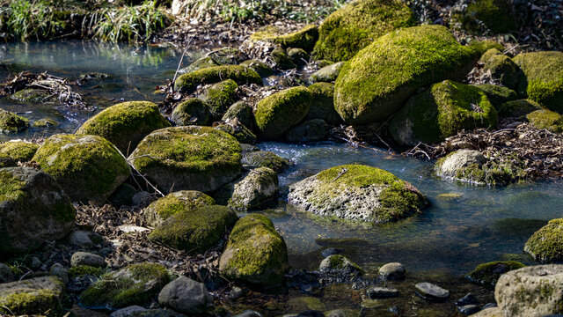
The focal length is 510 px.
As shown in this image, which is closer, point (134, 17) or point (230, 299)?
point (230, 299)

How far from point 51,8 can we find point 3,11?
5.09ft

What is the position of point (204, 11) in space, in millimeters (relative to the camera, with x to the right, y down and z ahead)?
(-2455, -4671, 16328)

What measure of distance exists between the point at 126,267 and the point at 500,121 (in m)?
6.44

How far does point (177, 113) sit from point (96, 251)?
387cm

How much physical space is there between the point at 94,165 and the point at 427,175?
439 cm

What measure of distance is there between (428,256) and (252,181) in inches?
90.5

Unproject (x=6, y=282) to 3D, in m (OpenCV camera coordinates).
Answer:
(-2.13, 0.96, 3.96)

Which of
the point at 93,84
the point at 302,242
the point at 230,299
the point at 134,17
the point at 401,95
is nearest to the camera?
the point at 230,299

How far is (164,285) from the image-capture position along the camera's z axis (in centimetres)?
417

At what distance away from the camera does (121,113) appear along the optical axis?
7.08 m

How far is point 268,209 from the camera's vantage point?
6137mm

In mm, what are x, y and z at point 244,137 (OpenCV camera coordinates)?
(-575, -326, 8070)

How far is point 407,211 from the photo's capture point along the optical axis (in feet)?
19.3

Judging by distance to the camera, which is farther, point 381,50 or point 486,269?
point 381,50

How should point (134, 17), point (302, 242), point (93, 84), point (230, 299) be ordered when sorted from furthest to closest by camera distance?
point (134, 17), point (93, 84), point (302, 242), point (230, 299)

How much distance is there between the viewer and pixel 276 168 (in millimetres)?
7242

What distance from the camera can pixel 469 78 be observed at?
31.4 feet

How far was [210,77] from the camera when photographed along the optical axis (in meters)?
9.76

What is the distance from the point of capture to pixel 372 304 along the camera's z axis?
4125 mm

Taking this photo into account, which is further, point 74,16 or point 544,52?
point 74,16

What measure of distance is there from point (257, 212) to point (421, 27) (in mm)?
4830

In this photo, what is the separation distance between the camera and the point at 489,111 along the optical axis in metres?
7.89
